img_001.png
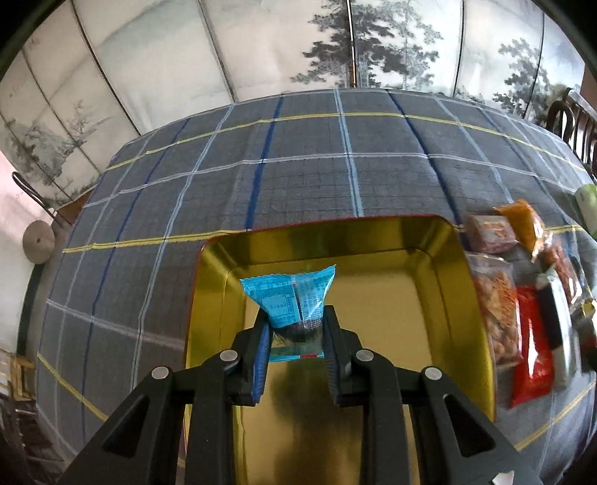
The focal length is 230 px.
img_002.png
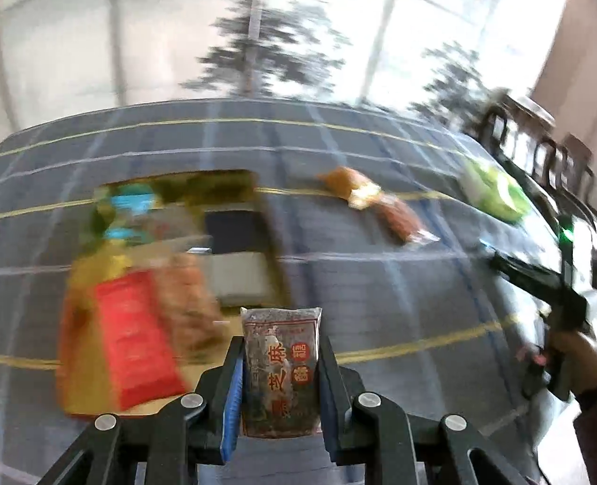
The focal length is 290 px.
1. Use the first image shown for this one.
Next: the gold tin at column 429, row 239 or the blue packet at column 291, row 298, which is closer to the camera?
The blue packet, it seems.
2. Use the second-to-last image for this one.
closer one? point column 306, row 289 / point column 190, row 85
Looks like point column 306, row 289.
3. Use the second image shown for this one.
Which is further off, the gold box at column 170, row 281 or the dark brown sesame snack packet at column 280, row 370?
The gold box is further.
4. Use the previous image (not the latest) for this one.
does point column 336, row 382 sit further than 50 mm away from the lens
yes
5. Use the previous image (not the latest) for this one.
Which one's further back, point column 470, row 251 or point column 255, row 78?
It would be point column 255, row 78.
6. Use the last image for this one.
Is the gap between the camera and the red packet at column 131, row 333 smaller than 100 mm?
no
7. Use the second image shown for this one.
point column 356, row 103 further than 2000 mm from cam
no
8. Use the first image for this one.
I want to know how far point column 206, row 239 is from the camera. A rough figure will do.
That's 217 mm.
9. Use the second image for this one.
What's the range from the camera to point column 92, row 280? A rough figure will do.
222 mm from the camera.
